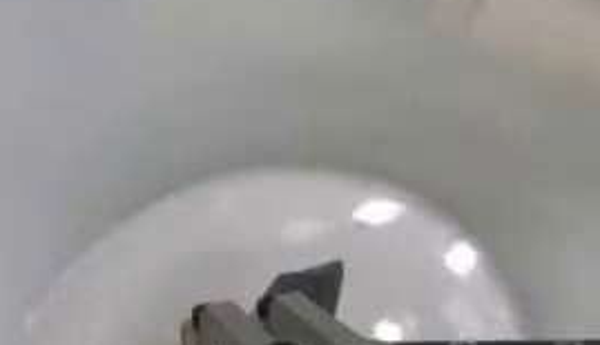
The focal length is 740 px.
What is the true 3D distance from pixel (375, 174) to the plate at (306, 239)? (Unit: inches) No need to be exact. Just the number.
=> 2
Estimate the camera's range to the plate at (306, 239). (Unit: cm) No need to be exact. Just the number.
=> 46
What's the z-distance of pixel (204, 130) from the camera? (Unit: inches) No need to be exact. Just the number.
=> 18
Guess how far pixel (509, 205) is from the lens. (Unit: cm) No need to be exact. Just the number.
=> 47
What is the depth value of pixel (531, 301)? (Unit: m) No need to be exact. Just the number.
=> 0.48
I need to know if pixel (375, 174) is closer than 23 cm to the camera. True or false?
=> False.
